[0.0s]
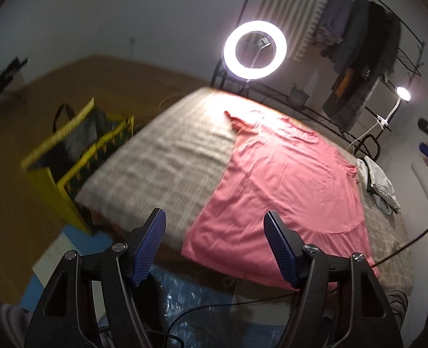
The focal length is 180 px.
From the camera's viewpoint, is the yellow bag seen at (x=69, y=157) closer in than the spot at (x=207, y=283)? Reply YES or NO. YES.
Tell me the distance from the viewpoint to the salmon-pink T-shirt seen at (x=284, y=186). About 37.6 centimetres.
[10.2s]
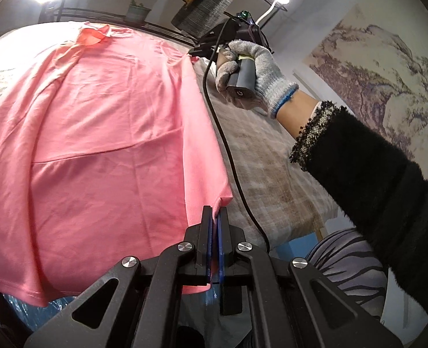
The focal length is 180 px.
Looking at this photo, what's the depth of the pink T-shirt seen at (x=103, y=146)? About 15.0 centimetres.
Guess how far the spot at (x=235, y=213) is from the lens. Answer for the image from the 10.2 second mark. About 20.8 centimetres.
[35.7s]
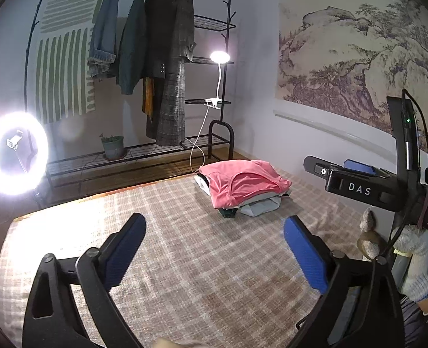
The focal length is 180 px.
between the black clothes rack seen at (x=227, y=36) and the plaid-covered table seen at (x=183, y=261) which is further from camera The black clothes rack.
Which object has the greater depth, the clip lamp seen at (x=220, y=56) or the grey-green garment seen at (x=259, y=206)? The clip lamp.
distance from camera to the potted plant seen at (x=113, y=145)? About 94.2 centimetres.
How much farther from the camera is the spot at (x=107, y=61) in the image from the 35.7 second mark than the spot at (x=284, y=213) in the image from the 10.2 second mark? 29.8 centimetres.
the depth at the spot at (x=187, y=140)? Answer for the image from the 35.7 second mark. About 134.5 centimetres.
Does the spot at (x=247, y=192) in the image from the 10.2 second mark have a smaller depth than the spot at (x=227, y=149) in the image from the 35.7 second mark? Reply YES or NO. YES.
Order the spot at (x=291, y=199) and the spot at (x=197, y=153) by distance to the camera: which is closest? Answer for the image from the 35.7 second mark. The spot at (x=291, y=199).
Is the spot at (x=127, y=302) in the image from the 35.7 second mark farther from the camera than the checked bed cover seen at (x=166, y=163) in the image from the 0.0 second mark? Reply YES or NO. NO.
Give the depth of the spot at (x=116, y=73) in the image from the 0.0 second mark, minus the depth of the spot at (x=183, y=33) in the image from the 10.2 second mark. 28.8 centimetres.
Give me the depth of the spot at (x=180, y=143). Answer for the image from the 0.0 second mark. About 40.2 centimetres.
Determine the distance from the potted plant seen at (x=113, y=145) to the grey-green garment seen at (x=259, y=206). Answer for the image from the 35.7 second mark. About 90.2 centimetres.
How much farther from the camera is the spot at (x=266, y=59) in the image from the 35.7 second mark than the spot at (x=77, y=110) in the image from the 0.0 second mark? 35.4 centimetres.
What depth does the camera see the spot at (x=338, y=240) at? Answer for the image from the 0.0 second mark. About 29.4 centimetres.
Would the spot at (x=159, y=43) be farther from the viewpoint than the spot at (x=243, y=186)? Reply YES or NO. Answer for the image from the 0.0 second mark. YES.
